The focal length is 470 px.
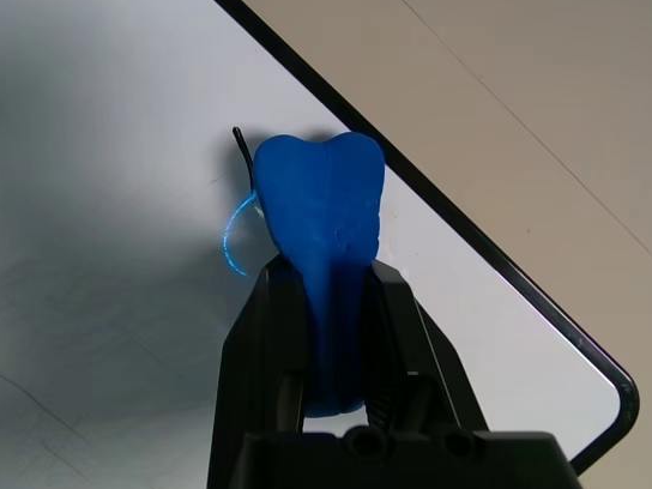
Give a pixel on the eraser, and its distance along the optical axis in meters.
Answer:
(325,231), 0.118 meters

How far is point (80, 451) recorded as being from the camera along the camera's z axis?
15.7 cm

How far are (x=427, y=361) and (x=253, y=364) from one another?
3.1cm

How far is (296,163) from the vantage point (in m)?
0.12

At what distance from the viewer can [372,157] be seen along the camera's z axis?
0.13 metres

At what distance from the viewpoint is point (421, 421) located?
3.36 inches

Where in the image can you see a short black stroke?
(245,151)

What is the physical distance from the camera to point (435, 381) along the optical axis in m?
0.08

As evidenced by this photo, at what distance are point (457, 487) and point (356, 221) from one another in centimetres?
7.3

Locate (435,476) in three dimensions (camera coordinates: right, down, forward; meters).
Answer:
(0.014, 0.029, 0.060)

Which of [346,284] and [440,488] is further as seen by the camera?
[346,284]

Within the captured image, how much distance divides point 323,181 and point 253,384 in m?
0.06

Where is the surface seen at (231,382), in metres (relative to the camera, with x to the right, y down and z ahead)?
(-0.016, 0.024, 0.082)

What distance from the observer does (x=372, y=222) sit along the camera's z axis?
0.408 feet

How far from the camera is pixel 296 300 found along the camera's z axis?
0.325 ft

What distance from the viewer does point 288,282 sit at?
0.345 ft

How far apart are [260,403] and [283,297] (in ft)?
0.09
